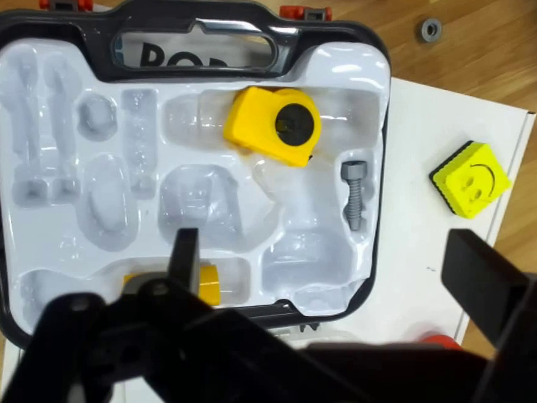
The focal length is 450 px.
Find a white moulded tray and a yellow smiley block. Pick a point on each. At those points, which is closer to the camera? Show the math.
White moulded tray: pixel (123, 170), depth ≈ 31.3 cm
Yellow smiley block: pixel (469, 179), depth ≈ 39.0 cm
Comparison: 31.3 < 39.0
Closer: white moulded tray
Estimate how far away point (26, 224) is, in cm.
29.7
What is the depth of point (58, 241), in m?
0.305
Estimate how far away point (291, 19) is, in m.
0.308
